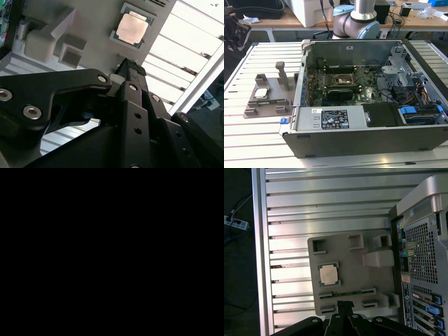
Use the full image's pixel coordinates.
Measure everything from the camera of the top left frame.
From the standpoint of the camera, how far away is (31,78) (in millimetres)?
89

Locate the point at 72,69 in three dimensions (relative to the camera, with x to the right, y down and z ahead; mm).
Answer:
(-77, -28, 403)

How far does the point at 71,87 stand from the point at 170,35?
29.7cm

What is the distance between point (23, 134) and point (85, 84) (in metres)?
0.041

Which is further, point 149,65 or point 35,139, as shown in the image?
point 149,65

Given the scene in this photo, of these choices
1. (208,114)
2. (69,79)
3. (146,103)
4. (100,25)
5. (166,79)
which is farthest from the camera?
(208,114)

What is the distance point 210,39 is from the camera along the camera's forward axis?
0.354 meters

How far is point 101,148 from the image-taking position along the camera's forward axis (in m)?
0.078

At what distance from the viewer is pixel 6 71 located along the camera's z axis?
1.369 feet

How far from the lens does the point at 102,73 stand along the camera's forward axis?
0.393 feet

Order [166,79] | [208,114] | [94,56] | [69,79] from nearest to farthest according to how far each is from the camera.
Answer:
[69,79] < [94,56] < [166,79] < [208,114]

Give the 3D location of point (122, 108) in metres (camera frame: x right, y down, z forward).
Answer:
(0.005, 0.011, 0.096)

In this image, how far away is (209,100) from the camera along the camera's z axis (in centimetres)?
136.6

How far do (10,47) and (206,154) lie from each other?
1.190 feet

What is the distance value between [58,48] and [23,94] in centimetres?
31.4

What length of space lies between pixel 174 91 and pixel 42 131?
0.376 meters

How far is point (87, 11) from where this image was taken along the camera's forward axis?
1.106ft

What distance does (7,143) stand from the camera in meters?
0.071

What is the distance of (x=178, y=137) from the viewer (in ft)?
0.302

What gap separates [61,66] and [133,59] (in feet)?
0.453

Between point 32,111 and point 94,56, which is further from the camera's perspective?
point 94,56

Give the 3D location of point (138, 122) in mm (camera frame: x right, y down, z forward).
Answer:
(11, 17, 90)

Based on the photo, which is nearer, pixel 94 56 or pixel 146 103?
pixel 146 103
